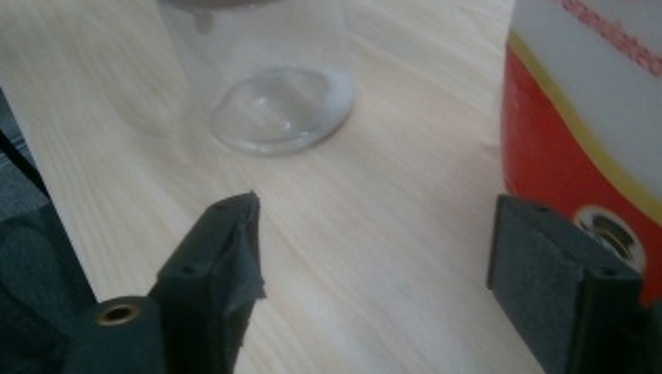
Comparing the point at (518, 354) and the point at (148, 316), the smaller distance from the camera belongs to the point at (148, 316).
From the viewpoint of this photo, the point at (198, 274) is 6.9 cm away.
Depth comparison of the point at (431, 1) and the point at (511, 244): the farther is the point at (431, 1).
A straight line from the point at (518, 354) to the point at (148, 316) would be 12.6 cm long.
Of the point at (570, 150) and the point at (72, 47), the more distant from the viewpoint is the point at (72, 47).
